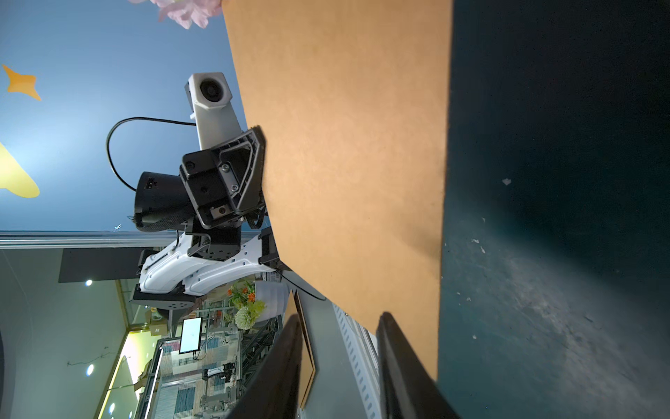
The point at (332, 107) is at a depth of 119mm.
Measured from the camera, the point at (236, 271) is 451mm away.
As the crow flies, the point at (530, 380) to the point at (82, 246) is 987mm.
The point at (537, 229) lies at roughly 186mm from the camera.
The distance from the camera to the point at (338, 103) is 115mm.
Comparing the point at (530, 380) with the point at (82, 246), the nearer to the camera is the point at (530, 380).
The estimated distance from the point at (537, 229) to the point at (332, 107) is 187mm.
